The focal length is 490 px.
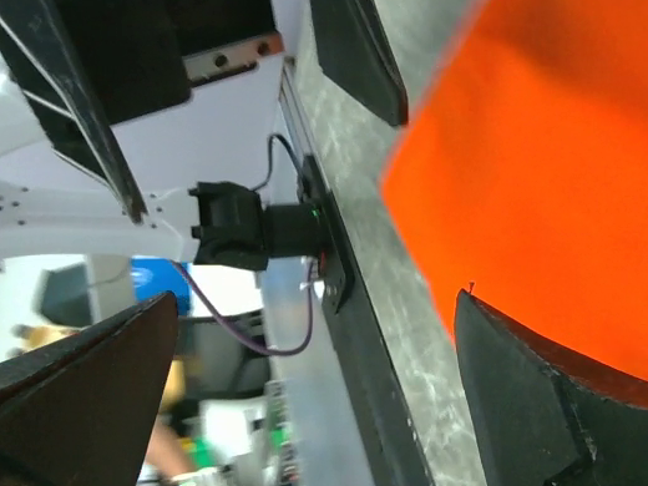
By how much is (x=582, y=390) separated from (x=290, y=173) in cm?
67.3

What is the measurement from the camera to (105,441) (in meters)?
0.103

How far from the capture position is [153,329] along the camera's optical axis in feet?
0.426

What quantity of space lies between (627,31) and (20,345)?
10.846ft

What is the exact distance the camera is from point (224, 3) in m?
0.208

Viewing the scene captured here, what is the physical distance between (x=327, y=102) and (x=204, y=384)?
2214 millimetres

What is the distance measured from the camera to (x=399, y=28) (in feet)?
1.168

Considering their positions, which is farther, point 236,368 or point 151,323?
point 236,368

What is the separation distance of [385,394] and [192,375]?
2.257 metres

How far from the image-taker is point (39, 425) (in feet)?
0.264

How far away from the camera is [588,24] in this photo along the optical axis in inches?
6.72

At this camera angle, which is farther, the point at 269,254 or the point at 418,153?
the point at 269,254

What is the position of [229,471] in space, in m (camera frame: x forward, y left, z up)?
(1.111, 0.213, -0.519)

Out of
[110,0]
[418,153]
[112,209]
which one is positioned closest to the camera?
[110,0]

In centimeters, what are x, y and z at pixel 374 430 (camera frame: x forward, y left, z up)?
(44.8, -4.6, -17.2)

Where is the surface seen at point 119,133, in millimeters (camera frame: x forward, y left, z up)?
(739, 309, 164)

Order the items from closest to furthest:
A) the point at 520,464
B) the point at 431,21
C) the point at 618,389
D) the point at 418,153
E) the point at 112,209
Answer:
the point at 618,389
the point at 520,464
the point at 418,153
the point at 431,21
the point at 112,209

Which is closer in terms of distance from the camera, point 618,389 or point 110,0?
point 618,389

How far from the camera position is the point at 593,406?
6.9 centimetres

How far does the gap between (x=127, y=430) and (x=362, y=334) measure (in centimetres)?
37.2

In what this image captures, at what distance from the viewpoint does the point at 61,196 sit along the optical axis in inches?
17.57

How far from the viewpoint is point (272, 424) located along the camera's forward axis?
100.0cm

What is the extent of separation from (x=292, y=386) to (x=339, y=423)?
28.9 cm
